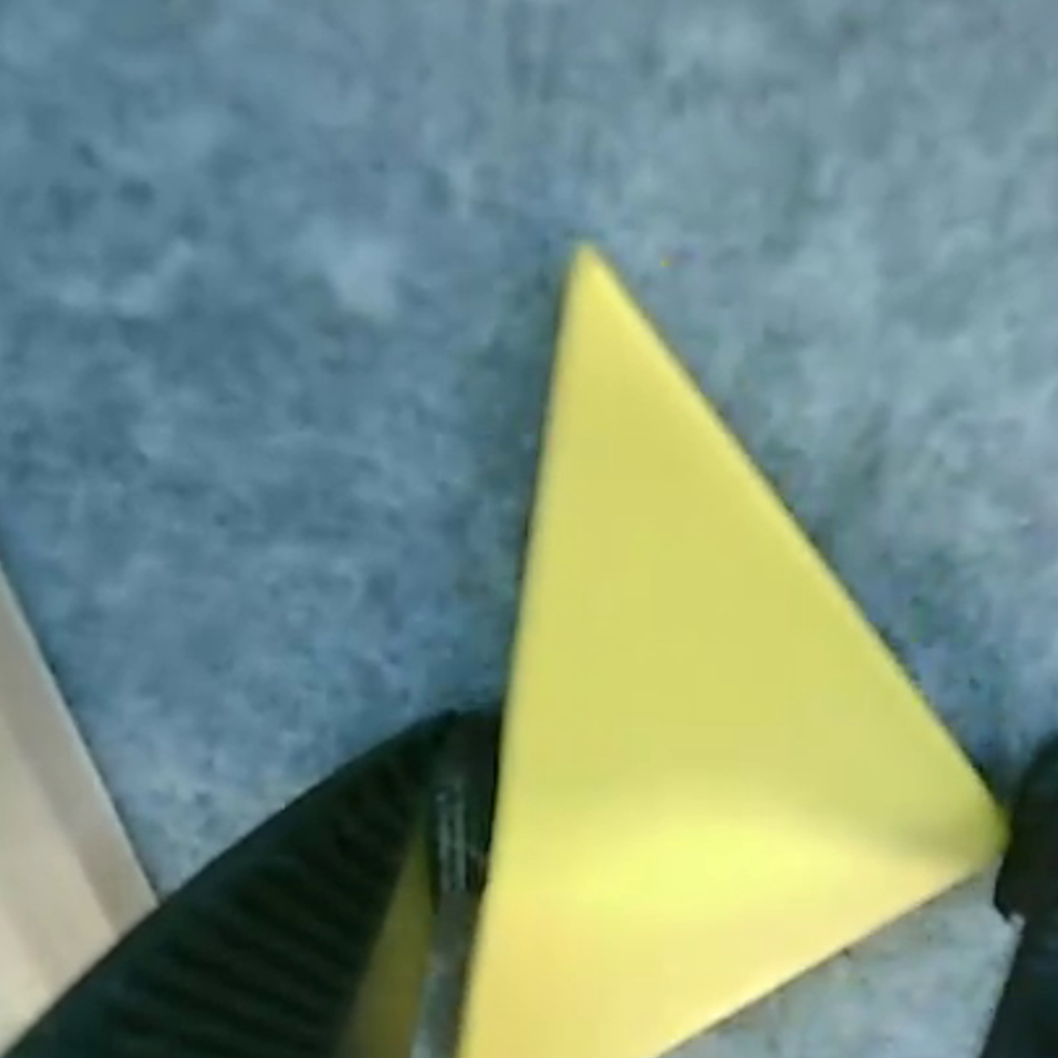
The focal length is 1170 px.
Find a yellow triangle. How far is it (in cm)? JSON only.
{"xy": [735, 790], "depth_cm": 10.7}
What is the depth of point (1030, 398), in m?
0.103
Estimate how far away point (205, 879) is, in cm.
9.3
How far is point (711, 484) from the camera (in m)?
0.099
